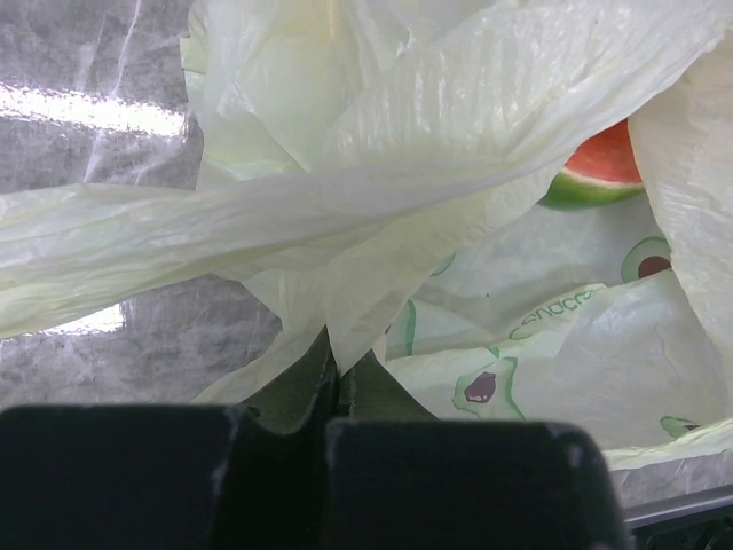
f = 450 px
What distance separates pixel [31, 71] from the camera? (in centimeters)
18.6 cm
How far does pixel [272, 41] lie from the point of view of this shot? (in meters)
0.202 m
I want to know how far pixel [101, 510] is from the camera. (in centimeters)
2.9 cm
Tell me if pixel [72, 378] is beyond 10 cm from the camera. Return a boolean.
true
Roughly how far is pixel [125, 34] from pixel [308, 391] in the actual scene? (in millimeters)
193 mm
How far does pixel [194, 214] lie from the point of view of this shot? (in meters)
0.196 m
